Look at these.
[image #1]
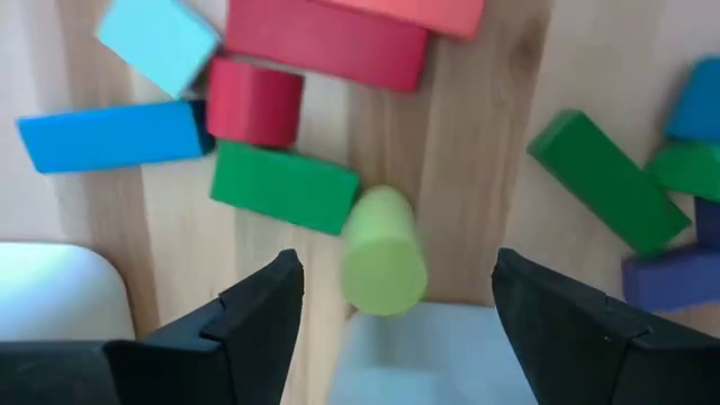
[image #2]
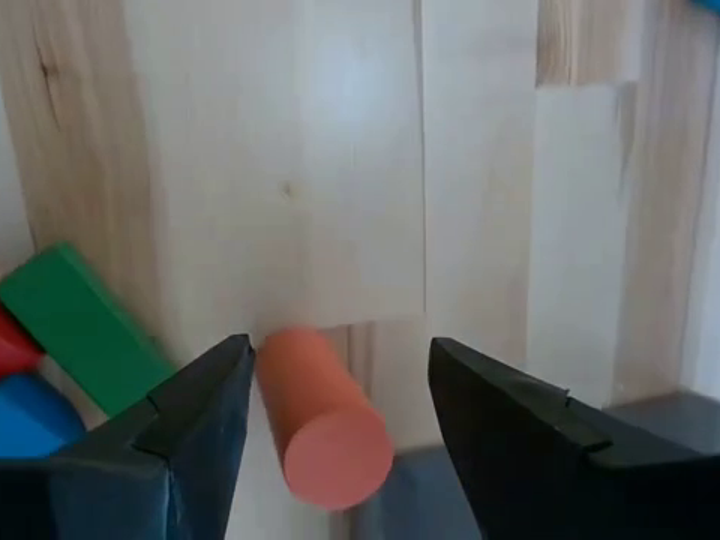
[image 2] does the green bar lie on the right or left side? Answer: Left.
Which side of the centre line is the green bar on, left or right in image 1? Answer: Right.
